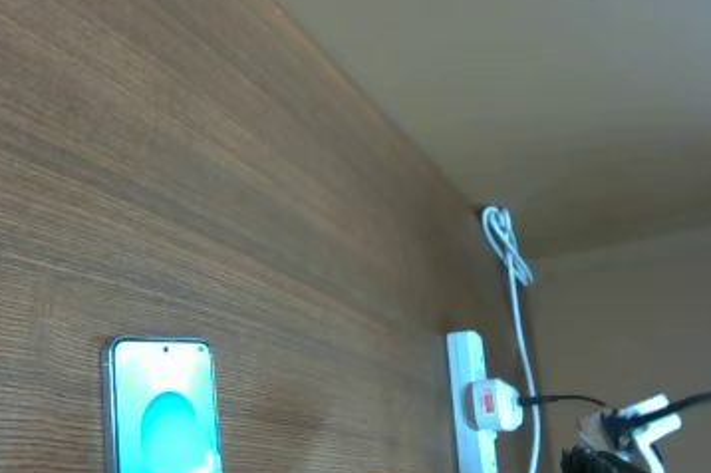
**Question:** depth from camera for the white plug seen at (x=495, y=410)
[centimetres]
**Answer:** 62.4 centimetres

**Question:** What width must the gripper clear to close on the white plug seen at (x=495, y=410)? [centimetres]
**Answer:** 5.0 centimetres

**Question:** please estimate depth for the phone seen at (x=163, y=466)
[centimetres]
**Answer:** 30.0 centimetres

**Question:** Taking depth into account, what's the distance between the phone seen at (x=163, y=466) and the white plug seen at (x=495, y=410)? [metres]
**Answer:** 0.423 metres

